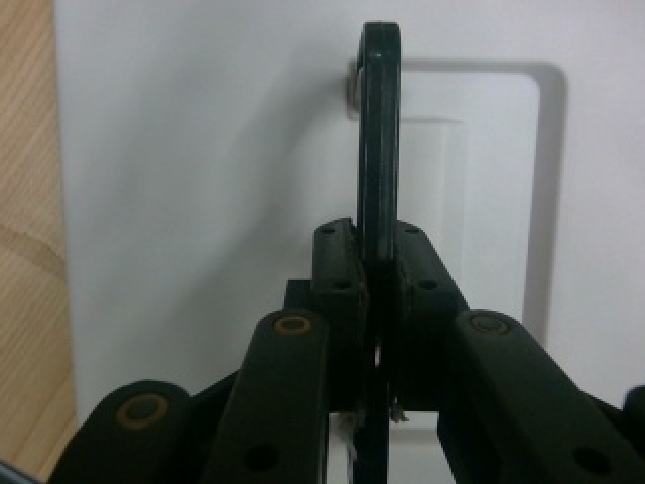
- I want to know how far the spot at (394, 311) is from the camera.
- About 84 millimeters
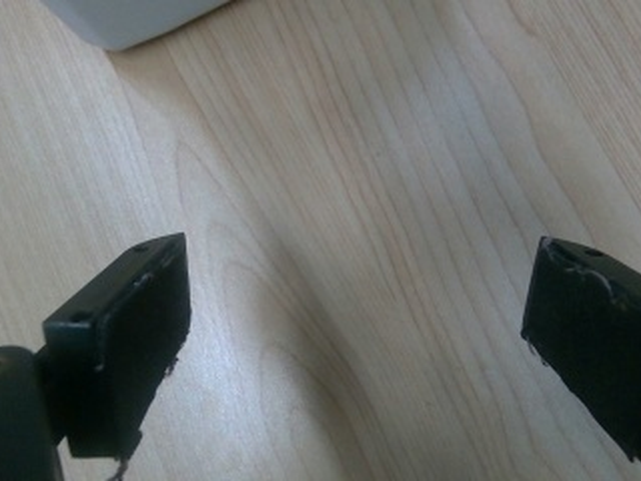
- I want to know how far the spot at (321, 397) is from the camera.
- About 141 millimeters
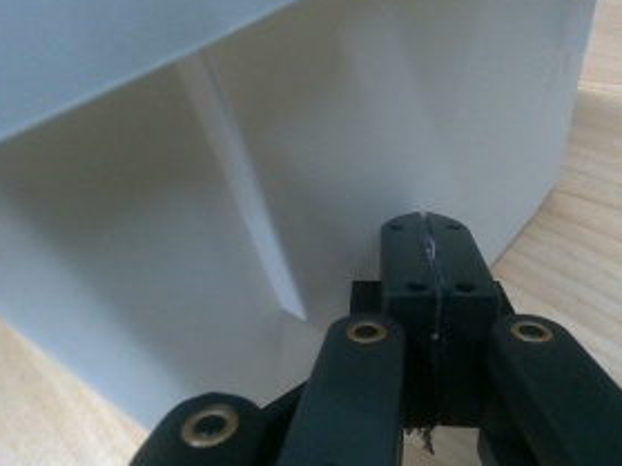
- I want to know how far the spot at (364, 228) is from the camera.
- About 93 millimeters
